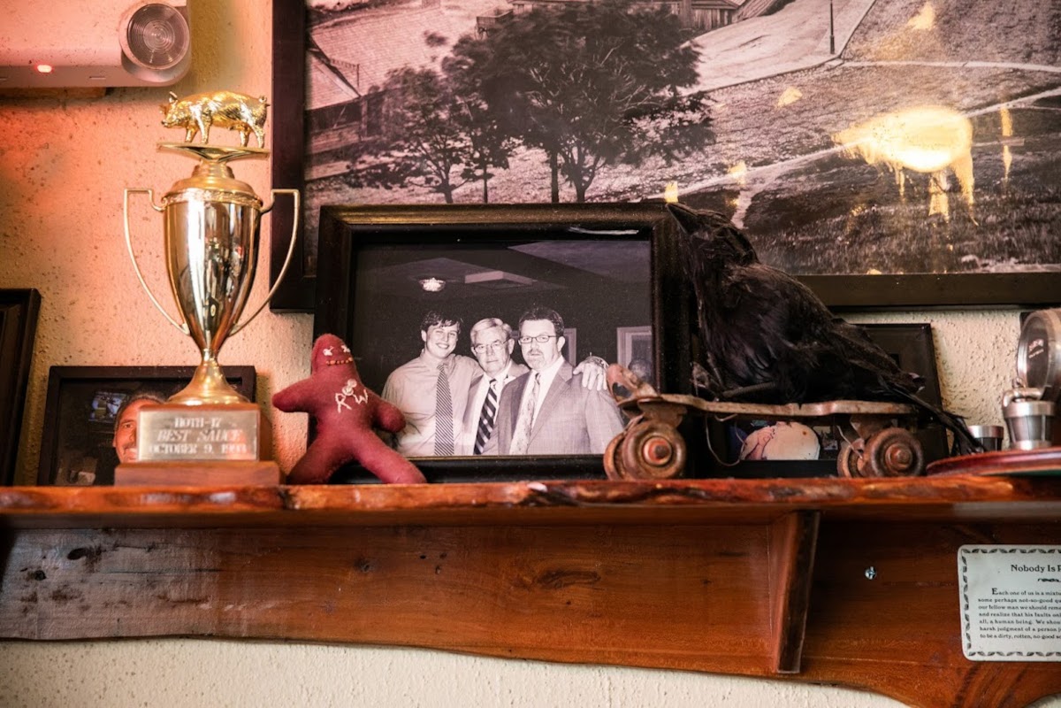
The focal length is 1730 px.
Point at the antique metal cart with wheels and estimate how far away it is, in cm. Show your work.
Location: (667, 447)
Edges: (626, 427), (919, 441)
Size in pixels = sqrt((919 - 626)^2 + (441 - 427)^2) = 293 px
Actual size ≈ 22.3 cm
Distance from the camera = focal length * actual size / size in pixels = 1730 * 22.3 / 293 = 131.7 cm
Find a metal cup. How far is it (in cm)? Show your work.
Location: (210, 258)
Edges: (206, 403), (214, 145)
Size in pixels = sqrt((214 - 206)^2 + (403 - 145)^2) = 258 px
Actual size ≈ 19.7 cm
Distance from the camera = focal length * actual size / size in pixels = 1730 * 19.7 / 258 = 132.1 cm
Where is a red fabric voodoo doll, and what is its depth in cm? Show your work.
Location: (344, 419)
Edges: (313, 345), (383, 480)
Size in pixels = sqrt((383 - 313)^2 + (480 - 345)^2) = 152 px
Actual size ≈ 11.9 cm
Distance from the camera = focal length * actual size / size in pixels = 1730 * 11.9 / 152 = 135.4 cm
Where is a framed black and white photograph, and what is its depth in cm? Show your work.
Location: (508, 287)
Edges: (317, 309), (686, 338)
Size in pixels = sqrt((686 - 317)^2 + (338 - 309)^2) = 370 px
Actual size ≈ 30.7 cm
Distance from the camera = focal length * actual size / size in pixels = 1730 * 30.7 / 370 = 143.5 cm
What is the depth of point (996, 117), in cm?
149.3
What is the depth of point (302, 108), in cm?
149.9
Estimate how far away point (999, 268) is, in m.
1.467
